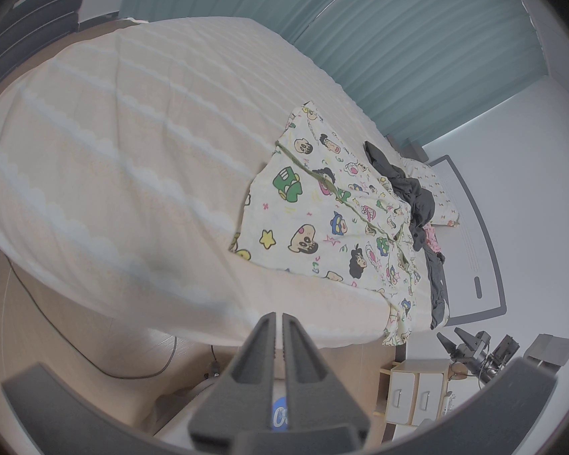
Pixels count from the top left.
real distance the spot at (240, 162) to the spot at (345, 164): 28.1 centimetres
the spot at (240, 162) z-depth: 20.6 centimetres
camera depth of the spot at (345, 164): 39.0 centimetres
the spot at (217, 172) depth estimate: 18.0 centimetres
the spot at (429, 298) distance from the spot at (310, 137): 82.9 centimetres
camera-to-spot at (310, 137) distance: 32.7 centimetres
